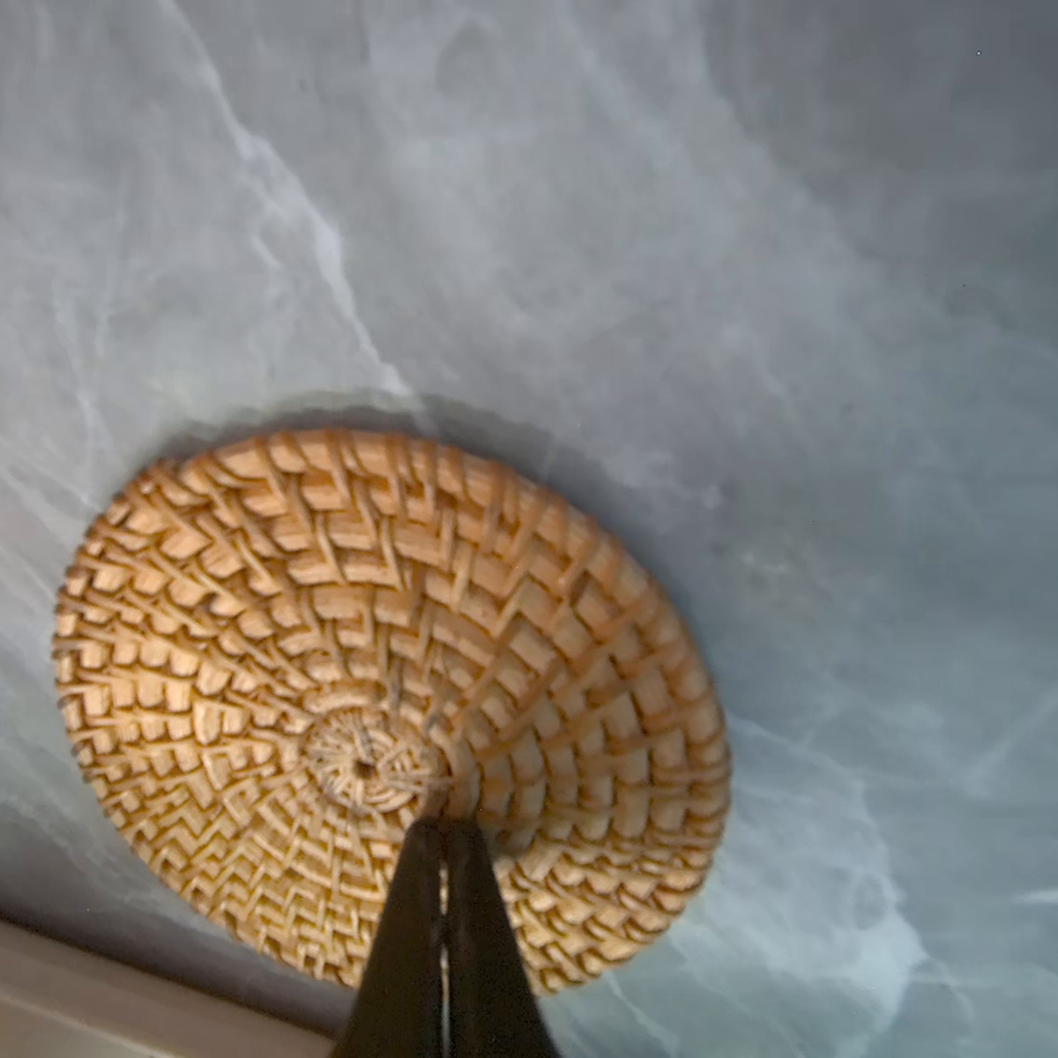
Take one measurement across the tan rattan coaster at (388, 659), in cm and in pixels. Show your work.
Actual span ≈ 10.4 cm
Opposite edges: (59, 695), (725, 721)
Apparent span = sqrt((725 - 59)^2 + (721 - 695)^2) = 667 px
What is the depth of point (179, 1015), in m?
0.128
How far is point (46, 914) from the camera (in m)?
0.140
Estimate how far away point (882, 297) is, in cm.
6.1
